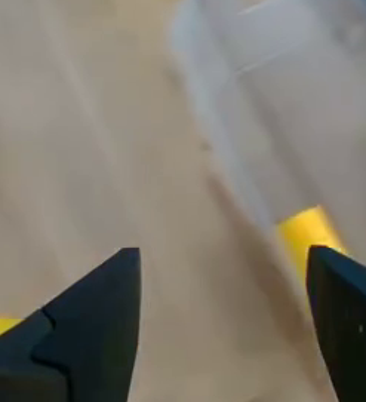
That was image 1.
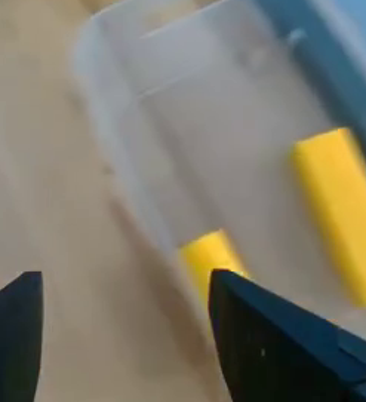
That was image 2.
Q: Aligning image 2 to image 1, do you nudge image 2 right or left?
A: Right.
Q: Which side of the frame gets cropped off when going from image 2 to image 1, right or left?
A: Right.
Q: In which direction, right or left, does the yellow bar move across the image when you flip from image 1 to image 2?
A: Left.
